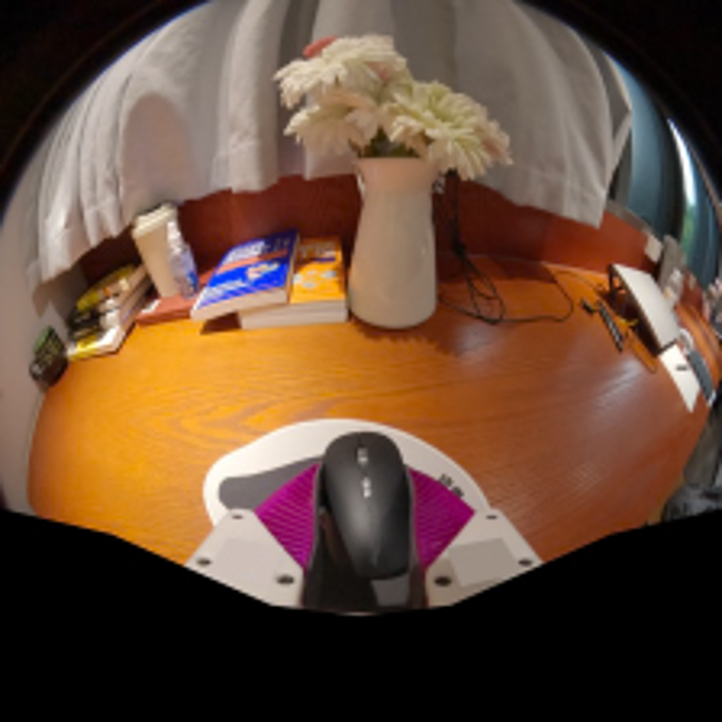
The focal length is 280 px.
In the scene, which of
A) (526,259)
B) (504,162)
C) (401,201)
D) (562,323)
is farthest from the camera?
(526,259)

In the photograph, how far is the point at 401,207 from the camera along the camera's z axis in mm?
278

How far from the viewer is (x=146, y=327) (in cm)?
39.2

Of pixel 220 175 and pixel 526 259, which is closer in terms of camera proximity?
pixel 220 175

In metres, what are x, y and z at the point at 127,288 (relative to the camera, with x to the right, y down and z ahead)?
(-0.404, -0.123, 0.342)

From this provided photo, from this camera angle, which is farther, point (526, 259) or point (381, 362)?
point (526, 259)

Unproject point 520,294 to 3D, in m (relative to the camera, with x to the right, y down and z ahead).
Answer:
(0.288, -0.118, 0.444)

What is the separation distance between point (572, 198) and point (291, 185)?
499mm

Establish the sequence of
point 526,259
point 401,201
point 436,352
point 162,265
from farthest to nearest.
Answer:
point 526,259, point 162,265, point 436,352, point 401,201

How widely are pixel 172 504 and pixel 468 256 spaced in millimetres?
649

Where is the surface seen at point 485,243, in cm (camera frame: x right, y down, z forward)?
(26.6, -25.2, 52.9)

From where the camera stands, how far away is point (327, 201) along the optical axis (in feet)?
1.49

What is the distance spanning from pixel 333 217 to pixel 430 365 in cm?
33.8

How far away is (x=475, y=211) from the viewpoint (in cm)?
47.7

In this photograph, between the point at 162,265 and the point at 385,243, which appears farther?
the point at 162,265

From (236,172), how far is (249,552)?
38.3 centimetres

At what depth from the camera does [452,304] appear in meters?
0.41

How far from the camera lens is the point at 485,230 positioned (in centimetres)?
50.7

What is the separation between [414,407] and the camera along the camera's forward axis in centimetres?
28.7

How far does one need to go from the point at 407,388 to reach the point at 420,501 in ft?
0.64

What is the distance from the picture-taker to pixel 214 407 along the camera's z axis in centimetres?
28.4

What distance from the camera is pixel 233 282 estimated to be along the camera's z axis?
1.213ft

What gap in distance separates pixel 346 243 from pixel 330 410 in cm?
36.0
